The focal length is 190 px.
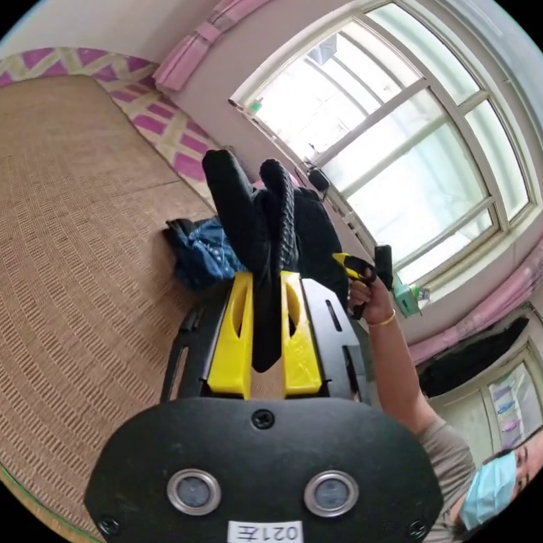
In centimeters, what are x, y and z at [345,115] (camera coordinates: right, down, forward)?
(73.7, -155.1, 149.4)

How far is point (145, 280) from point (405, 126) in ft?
7.607

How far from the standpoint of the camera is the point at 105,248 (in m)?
0.429

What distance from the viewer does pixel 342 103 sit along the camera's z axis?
4.704 ft

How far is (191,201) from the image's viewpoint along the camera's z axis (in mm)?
812

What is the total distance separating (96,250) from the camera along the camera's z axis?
40.5cm

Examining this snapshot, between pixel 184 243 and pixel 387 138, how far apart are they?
2.062 meters

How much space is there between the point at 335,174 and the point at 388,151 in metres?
0.615

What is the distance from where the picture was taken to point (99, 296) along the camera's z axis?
1.183ft

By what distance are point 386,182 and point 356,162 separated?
374 mm

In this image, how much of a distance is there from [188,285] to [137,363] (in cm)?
26.8

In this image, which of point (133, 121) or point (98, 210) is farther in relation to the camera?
point (133, 121)

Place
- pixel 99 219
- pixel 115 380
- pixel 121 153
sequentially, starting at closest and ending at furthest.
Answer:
pixel 115 380 → pixel 99 219 → pixel 121 153

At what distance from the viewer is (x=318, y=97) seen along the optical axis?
1465 mm

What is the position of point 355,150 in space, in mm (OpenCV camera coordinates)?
(850, -1216, 1644)

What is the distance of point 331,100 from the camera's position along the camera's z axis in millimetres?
1446

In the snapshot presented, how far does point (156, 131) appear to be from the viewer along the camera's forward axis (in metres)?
0.906

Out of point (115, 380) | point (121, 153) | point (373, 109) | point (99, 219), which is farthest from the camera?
point (373, 109)

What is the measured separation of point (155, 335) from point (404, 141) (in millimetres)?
2329

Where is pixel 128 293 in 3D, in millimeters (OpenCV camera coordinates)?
(-359, 57, 409)

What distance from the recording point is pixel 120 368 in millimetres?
306

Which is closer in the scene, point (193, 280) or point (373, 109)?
point (193, 280)

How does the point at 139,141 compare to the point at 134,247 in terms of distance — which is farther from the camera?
the point at 139,141
